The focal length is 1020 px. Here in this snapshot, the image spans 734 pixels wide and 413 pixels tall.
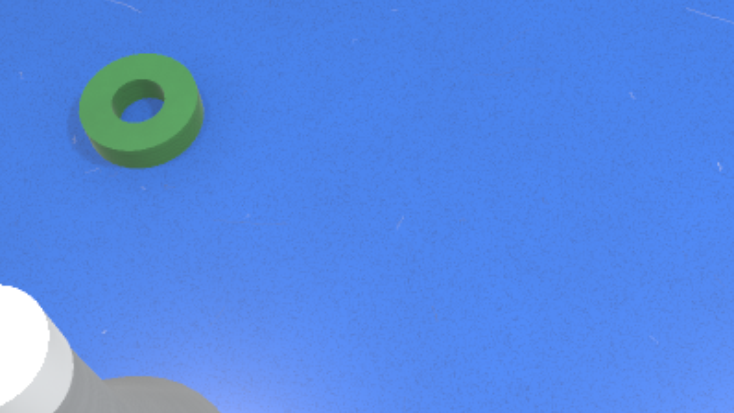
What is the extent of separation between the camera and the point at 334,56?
63.7cm

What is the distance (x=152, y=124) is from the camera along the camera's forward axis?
596 millimetres

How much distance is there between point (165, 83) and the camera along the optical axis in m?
0.61

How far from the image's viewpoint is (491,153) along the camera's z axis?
1.946 feet
